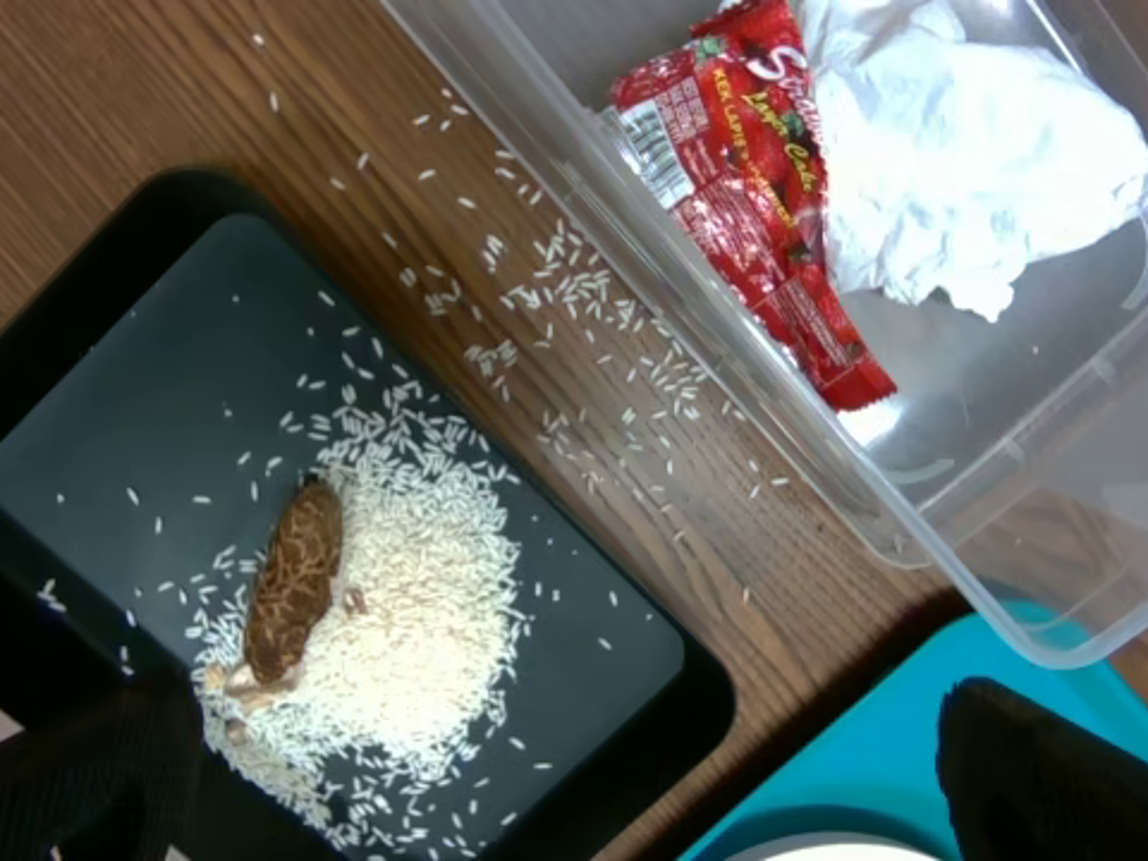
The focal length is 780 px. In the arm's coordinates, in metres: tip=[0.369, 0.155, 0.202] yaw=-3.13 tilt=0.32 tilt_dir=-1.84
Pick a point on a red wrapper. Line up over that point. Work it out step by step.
Red wrapper: at (718, 108)
Going straight down, the gripper lands at: (523, 441)
Offset right in the image ≈ 0.060 m
Offset up in the image ≈ 0.113 m
Image right, in the arm's axes = (cos(yaw), sin(yaw)) = (cos(-3.13), sin(-3.13)) = (-1.000, -0.012)
Image up, in the arm's axes = (-sin(yaw), cos(yaw)) = (0.012, -1.000)
Move = offset right × image right + offset up × image up = 0.060 × (-1.000, -0.012) + 0.113 × (0.012, -1.000) = (-0.059, -0.114) m
New position = tip + move = (0.369, 0.155) + (-0.059, -0.114) = (0.310, 0.041) m
Length of the move = √((-0.059)² + (-0.114)²) = 0.128 m
Lined up already (within 0.02 m)? 0.128 ≥ 0.02, so no
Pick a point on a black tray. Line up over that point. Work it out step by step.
Black tray: at (192, 290)
Going straight down, the gripper lands at: (523, 441)
Offset right in the image ≈ -0.119 m
Offset up in the image ≈ 0.055 m
Image right, in the arm's axes = (cos(yaw), sin(yaw)) = (cos(-3.13), sin(-3.13)) = (-1.000, -0.012)
Image up, in the arm's axes = (-sin(yaw), cos(yaw)) = (0.012, -1.000)
Move = offset right × image right + offset up × image up = -0.119 × (-1.000, -0.012) + 0.055 × (0.012, -1.000) = (0.120, -0.054) m
New position = tip + move = (0.369, 0.155) + (0.120, -0.054) = (0.489, 0.101) m
Length of the move = √(0.120² + (-0.054)²) = 0.132 m
Lined up already (within 0.02 m)? 0.132 ≥ 0.02, so no
